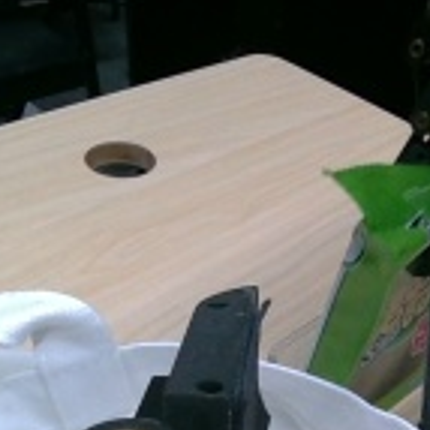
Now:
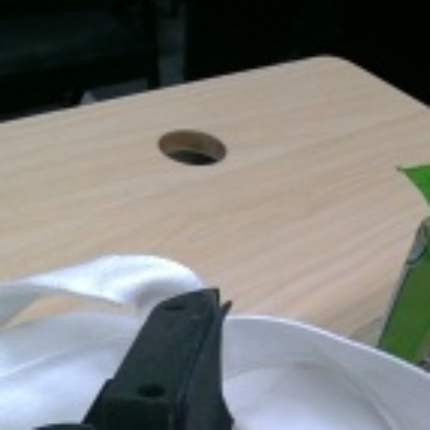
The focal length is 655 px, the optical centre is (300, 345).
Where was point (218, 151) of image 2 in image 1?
[147, 161]
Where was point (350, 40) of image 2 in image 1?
[289, 33]
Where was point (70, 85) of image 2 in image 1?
[11, 97]
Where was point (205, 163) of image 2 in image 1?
[135, 175]
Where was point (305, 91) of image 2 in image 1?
[236, 92]
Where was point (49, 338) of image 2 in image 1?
out of view
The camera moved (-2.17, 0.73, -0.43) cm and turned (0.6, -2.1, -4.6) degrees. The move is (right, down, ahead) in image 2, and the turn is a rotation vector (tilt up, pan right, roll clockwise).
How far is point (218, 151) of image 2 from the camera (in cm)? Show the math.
In image 1: (147, 161)
Lens distortion: small
Without the rotation = (147, 161) rotated by (-0.6, 2.1, 4.6) degrees = (187, 159)
Shift in x = 187 - 218 = -31 px
Pixels from centre = 187 - 300 = -113 px
Depth = (focal length * move right - pixels from centre * move ahead) / shift = (655 * (-2.17) - (-113) * (-0.43)) / (-31) = (-1421.35 - 48.59) / (-31) = -1469.94 / (-31) = 47.4 cm
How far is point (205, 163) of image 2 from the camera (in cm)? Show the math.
In image 1: (135, 175)
Lens distortion: small
Without the rotation = (135, 175) rotated by (-0.6, 2.1, 4.6) degrees = (174, 172)
Shift in x = 174 - 205 = -31 px
Pixels from centre = 174 - 300 = -126 px
Depth = (focal length * move right - pixels from centre * move ahead) / shift = (655 * (-2.17) - (-126) * (-0.43)) / (-31) = (-1421.35 - 54.18) / (-31) = -1475.53 / (-31) = 47.6 cm
